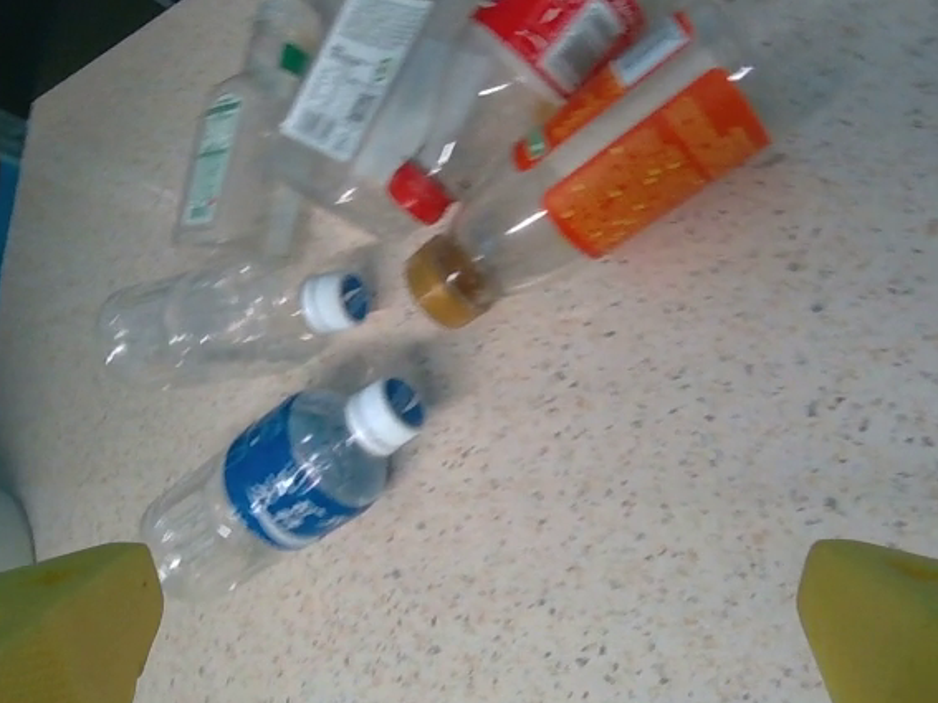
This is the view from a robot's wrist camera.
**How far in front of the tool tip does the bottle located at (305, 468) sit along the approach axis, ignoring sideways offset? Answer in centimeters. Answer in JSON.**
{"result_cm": 15.1}

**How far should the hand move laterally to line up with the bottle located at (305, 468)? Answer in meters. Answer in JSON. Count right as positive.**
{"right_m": -0.071}

